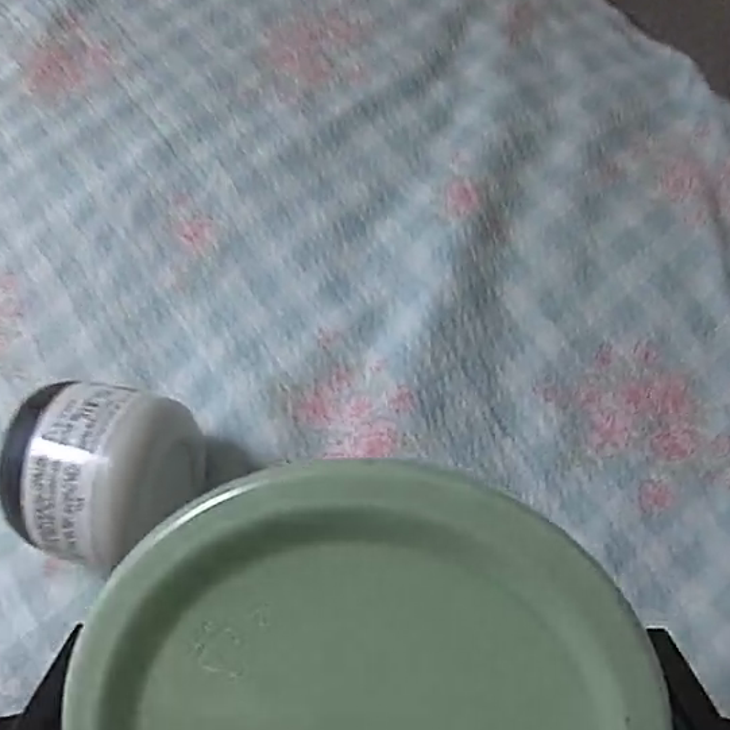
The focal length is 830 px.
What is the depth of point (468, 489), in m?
0.09
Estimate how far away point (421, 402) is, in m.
0.26
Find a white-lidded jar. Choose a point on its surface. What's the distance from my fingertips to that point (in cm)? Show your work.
Where the fingertips would meet: pixel (373, 658), depth ≈ 12.9 cm
White-lidded jar: pixel (92, 460), depth ≈ 21.9 cm
Forward = object depth − fingertip depth = 21.9 − 12.9 = 9.0 cm
Right of the fingertips ≈ -7.6 cm
Down from the fingertips ≈ -2.8 cm
Distance = √(forward² + right² + down²) = √(9.0² + (-7.6)² + (-2.8)²) = 12.1 cm
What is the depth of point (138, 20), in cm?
32.3
